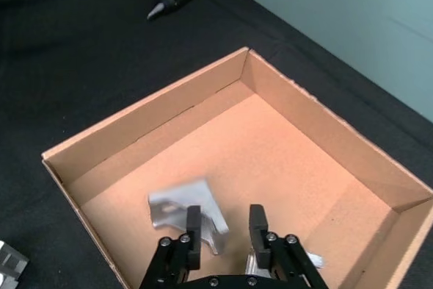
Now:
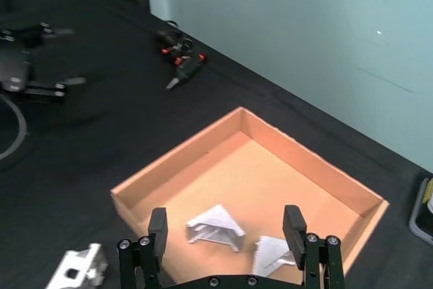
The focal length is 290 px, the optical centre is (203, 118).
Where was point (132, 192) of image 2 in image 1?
[73, 157]
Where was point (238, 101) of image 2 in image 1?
[242, 41]
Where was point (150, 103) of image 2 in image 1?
[124, 34]
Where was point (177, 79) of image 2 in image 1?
[162, 5]
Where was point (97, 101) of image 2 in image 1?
[51, 25]
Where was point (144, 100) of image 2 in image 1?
[115, 29]
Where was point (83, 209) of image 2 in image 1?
[6, 175]
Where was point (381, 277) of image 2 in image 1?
out of view
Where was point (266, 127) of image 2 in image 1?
[278, 78]
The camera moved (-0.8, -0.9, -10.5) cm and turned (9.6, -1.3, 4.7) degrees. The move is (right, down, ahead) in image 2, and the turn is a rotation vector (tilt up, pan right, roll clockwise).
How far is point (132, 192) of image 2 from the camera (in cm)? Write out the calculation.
In image 1: (73, 157)
Lens distortion: small
Corrected for the turn = (73, 157) rotated by (-9.6, 1.3, -4.7) degrees = (81, 218)
Parallax in x = 81 - 132 = -51 px
Pixels from centre = 81 - 203 = -122 px
Depth = (focal length * move right - pixels from centre * move ahead) / parallax = (290 * (-0.8) - (-122) * (-10.5)) / (-51) = (-232 - 1281) / (-51) = -1513 / (-51) = 29.7 cm
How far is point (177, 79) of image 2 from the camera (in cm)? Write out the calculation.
In image 1: (162, 5)
Lens distortion: small
Corrected for the turn = (162, 5) rotated by (-9.6, 1.3, -4.7) degrees = (164, 61)
Parallax in y = 61 - 79 = -18 px
Pixels from centre = 61 - 118 = -57 px
Depth = (focal length * move down - pixels from centre * move ahead) / parallax = (290 * (-0.9) - (-57) * (-10.5)) / (-18) = (-261 - 598.5) / (-18) = -859.5 / (-18) = 47.8 cm
